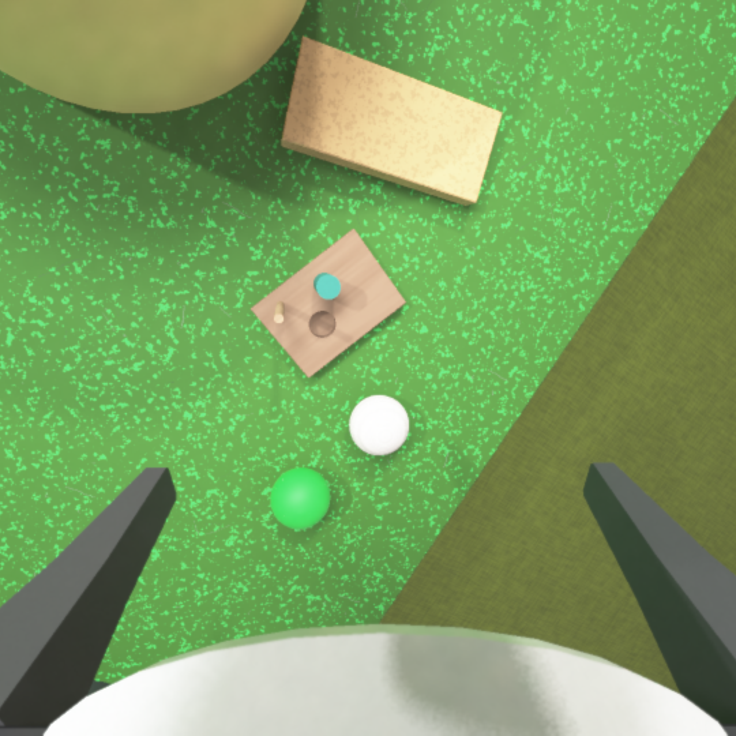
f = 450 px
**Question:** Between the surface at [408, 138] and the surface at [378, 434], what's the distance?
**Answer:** about 18 cm

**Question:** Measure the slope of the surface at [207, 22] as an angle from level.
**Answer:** about 90°

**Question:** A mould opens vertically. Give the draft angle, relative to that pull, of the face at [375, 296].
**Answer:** about 90°

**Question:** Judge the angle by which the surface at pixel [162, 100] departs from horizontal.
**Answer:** about 89°

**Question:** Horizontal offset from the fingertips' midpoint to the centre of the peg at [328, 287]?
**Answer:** about 3 cm

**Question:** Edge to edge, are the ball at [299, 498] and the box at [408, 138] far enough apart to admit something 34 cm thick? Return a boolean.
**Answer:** false

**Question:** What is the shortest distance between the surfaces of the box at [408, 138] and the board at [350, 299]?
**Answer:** about 3 cm

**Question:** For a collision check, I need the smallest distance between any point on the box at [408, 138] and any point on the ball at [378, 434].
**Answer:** about 13 cm

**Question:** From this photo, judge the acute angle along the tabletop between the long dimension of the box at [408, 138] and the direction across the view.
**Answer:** about 15°

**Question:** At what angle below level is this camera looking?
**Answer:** about 73°

